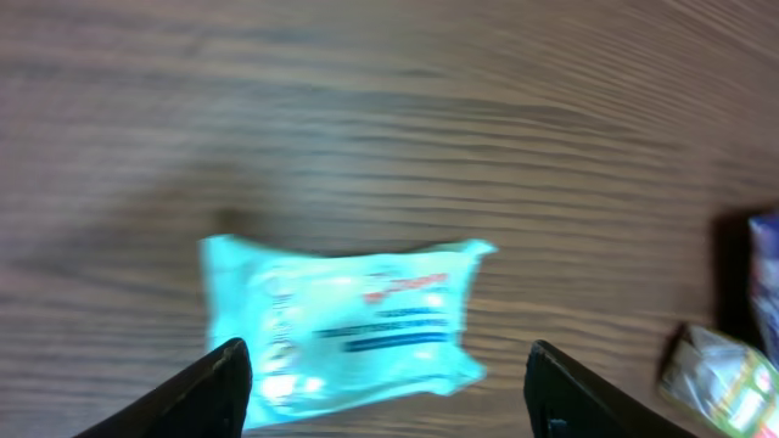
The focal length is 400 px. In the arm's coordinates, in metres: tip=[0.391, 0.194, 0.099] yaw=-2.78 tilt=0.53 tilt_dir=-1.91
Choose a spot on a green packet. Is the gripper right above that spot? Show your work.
Green packet: at (721, 377)
Where the gripper would land: (314, 287)
Gap right in the picture ≈ 0.265 m
Gap up in the picture ≈ -0.074 m
Picture right, in the arm's axes = (cos(yaw), sin(yaw)) = (cos(-2.78), sin(-2.78)) = (-0.935, -0.354)
Picture up, in the arm's axes = (-sin(yaw), cos(yaw)) = (0.354, -0.935)
Move = gap right × picture right + gap up × picture up = 0.265 × (-0.935, -0.354) + (-0.074) × (0.354, -0.935) = (-0.274, -0.025) m
Target = tip + move = (0.391, 0.194) + (-0.274, -0.025) = (0.117, 0.169) m
Length of the move = √((-0.274)² + (-0.025)²) = 0.275 m
Lined up (within 0.02 m)? 0.275 ≥ 0.02, so no
